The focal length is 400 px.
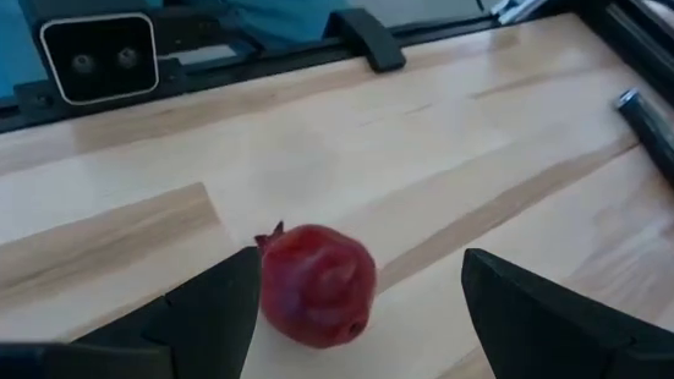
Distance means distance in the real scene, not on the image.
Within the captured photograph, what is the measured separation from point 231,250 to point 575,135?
0.260 m

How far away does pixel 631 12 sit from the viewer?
39.0 centimetres

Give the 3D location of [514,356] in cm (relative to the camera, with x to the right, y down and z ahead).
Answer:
(3.7, 3.5, 8.2)

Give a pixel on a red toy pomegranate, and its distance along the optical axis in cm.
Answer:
[316, 284], 13.7 cm

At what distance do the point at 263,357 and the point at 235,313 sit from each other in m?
0.082

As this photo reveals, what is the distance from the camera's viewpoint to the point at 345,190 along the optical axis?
208 mm

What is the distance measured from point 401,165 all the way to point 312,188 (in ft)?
0.189

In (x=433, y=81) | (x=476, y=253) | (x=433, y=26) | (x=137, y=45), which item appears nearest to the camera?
(x=476, y=253)

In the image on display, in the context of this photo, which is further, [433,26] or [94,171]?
[433,26]

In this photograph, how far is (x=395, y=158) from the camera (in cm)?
23.0

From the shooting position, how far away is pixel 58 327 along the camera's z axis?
0.139 metres

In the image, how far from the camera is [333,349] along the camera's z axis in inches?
6.48

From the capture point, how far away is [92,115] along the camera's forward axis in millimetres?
186

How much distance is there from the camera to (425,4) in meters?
0.337

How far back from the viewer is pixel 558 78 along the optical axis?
0.327 metres

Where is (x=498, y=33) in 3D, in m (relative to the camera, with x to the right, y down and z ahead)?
(0.134, -0.130, 0.336)

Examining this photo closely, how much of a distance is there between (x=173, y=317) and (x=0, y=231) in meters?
0.134

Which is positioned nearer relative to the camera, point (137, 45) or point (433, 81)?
point (137, 45)
